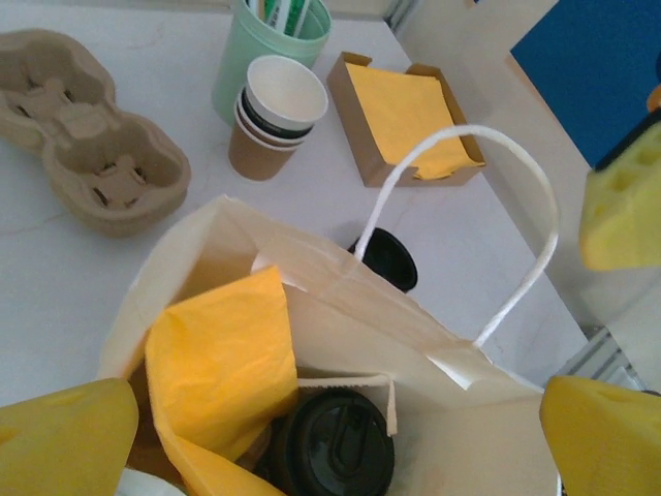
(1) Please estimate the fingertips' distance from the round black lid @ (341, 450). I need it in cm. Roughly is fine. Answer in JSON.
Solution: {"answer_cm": 22}
